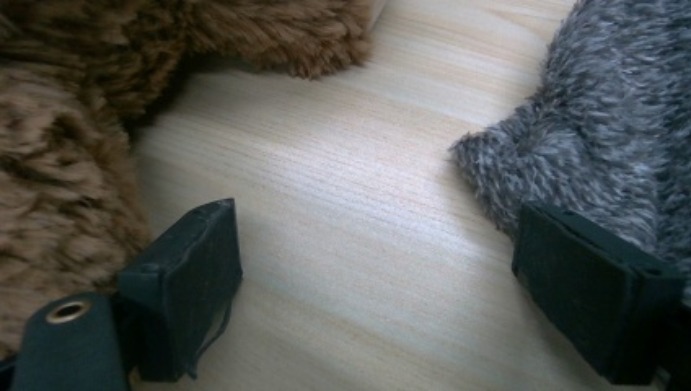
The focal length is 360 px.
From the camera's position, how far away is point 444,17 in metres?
0.161

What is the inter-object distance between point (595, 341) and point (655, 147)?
71 mm

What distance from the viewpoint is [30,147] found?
6.4 cm

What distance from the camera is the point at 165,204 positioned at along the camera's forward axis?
11.5 cm

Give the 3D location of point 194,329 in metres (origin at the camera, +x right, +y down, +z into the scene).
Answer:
(-0.029, 0.026, 0.068)

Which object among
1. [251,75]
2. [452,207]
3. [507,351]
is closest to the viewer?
[507,351]

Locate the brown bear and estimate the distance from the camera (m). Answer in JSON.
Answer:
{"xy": [57, 163], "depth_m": 0.068}

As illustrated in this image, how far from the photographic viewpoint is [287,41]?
0.124m

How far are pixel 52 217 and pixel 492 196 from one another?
105 millimetres

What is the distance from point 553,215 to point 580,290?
0.016 metres

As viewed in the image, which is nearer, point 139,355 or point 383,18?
point 139,355

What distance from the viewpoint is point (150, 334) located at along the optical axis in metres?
0.060

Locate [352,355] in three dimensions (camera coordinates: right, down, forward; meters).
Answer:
(0.002, 0.042, 0.093)

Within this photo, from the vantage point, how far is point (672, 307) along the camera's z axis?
57mm

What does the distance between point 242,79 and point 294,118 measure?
0.100 ft

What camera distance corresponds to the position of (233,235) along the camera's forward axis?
3.46 inches

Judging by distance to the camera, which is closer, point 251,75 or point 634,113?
point 634,113

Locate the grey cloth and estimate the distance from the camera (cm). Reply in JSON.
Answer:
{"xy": [605, 123], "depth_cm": 9.8}

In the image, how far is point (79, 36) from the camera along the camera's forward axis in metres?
0.085
